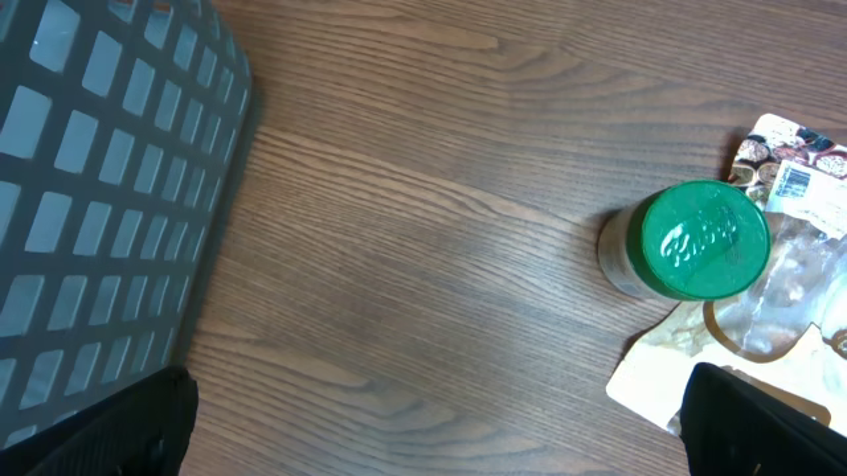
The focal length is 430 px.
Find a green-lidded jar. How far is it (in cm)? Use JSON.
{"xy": [683, 246], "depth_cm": 22.7}
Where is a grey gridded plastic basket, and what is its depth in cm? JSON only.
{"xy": [125, 70], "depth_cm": 19.5}
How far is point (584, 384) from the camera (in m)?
0.30
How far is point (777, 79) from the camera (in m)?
0.32
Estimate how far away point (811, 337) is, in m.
0.28
